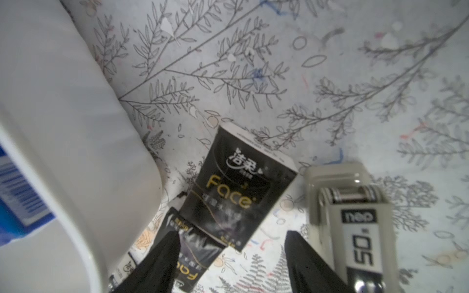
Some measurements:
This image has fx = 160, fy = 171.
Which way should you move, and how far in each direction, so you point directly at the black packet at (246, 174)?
Correction is 0.007 m to the right and 0.038 m up.
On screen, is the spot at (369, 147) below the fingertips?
No.
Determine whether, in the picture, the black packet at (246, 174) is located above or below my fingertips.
In the picture, the black packet at (246, 174) is above the fingertips.
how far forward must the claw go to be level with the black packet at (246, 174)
Roughly 0.008 m.
